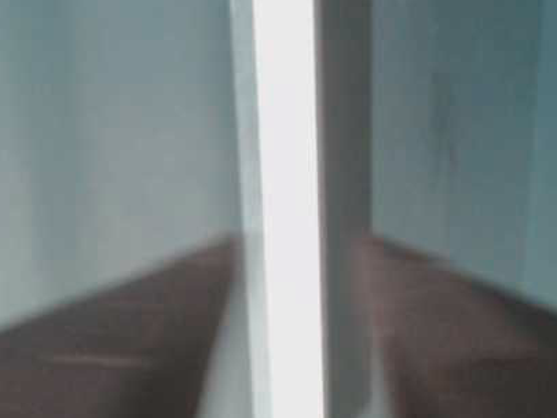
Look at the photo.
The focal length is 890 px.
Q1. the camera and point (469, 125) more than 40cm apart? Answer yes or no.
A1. no

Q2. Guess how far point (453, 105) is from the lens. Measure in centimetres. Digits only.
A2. 27.4

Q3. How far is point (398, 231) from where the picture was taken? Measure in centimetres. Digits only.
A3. 29.0

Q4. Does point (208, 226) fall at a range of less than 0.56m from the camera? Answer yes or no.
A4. yes

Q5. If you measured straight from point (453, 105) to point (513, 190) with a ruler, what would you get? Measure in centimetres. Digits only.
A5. 3.4

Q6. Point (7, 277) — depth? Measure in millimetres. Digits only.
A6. 311

